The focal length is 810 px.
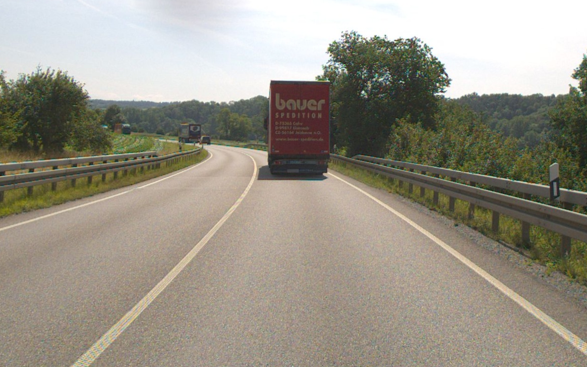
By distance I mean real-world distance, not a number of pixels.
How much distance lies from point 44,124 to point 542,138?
41.5 m

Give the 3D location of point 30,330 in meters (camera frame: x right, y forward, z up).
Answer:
(-2.01, 6.42, -1.07)

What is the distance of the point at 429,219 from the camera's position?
15.3 meters

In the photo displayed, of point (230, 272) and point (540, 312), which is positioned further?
point (230, 272)

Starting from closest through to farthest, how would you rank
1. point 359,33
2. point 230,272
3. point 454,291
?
point 454,291 → point 230,272 → point 359,33

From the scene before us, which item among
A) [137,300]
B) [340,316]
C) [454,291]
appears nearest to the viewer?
[340,316]

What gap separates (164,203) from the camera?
19.2 meters

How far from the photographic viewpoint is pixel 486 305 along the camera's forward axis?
24.4 ft

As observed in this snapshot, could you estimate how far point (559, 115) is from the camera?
4078cm

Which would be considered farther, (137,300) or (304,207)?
(304,207)

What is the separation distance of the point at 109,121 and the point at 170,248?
62908 mm

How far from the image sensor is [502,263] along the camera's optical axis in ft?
32.7

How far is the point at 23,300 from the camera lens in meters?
7.83

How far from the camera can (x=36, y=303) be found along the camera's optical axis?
25.1 feet

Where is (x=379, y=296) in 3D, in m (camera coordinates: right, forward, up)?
(0.85, 7.95, -1.04)

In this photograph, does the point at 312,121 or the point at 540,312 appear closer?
the point at 540,312

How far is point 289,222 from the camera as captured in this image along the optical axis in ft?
48.6

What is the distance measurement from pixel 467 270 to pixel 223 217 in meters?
7.22

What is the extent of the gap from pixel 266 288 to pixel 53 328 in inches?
95.0

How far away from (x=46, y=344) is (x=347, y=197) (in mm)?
15324

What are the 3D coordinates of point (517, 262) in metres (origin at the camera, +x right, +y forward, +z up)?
(2.77, 10.01, -0.93)

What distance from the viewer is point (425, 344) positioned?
609 centimetres

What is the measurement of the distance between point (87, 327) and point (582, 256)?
608cm
